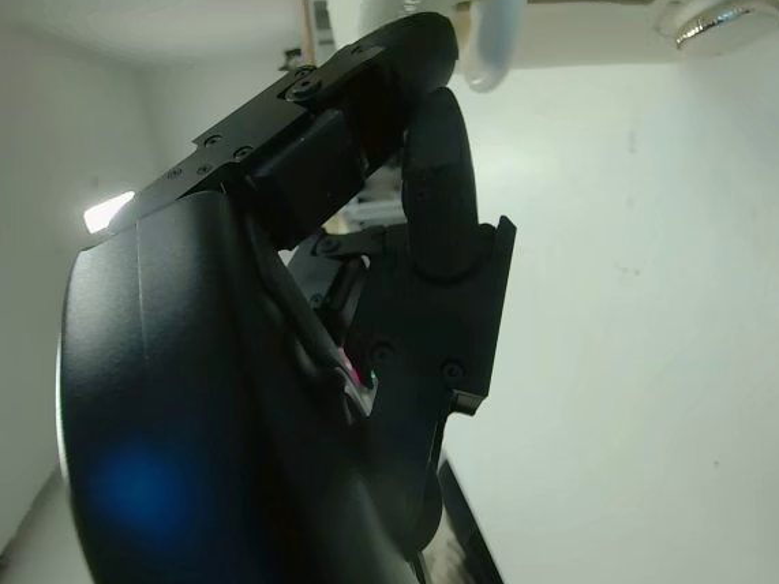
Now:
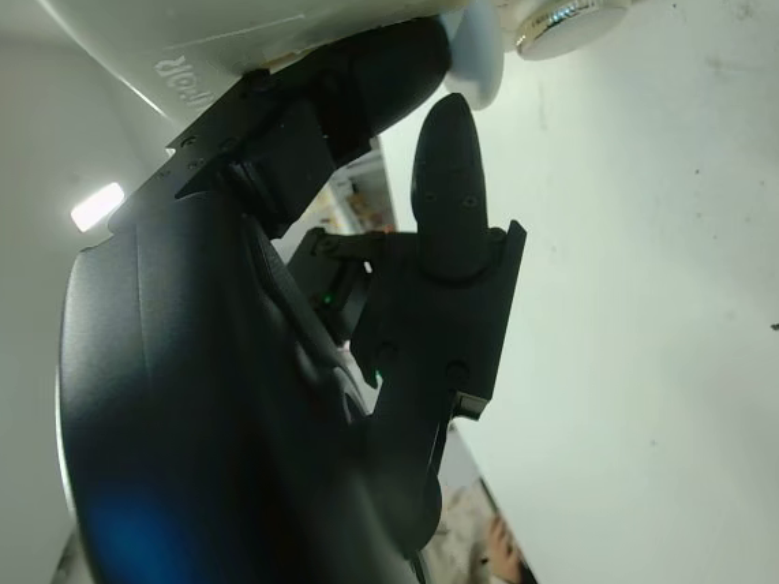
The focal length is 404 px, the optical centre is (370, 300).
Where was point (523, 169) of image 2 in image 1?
[696, 129]
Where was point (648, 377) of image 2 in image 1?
out of view
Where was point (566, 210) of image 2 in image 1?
[742, 161]
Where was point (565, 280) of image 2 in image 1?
[718, 234]
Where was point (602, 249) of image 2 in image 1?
[776, 192]
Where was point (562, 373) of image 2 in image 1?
[680, 341]
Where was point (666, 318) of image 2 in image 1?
out of view
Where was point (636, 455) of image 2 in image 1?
[757, 412]
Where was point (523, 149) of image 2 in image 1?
[702, 110]
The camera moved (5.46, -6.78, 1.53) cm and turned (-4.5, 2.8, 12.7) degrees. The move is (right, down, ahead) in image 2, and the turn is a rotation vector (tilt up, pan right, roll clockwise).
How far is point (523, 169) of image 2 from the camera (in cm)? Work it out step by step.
Match in image 1: (696, 129)
Lens distortion: small
Without the rotation = (696, 129) rotated by (4.5, -2.8, -12.7) degrees = (629, 30)
Disparity in y = 30 − 169 = -139 px
Pixels from centre = 30 − 300 = -270 px
Depth = (focal length × move down − pixels from centre × move ahead) ÷ disparity = (404 × (-6.78) − (-270) × 1.53) ÷ (-139) = (-2739.12 − (-413.1)) ÷ (-139) = -2326.02 ÷ (-139) = 16.7 cm
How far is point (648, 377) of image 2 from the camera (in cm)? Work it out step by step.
Match in image 1: out of view, so can't triangulate
Estimated depth ≈ 14.1 cm
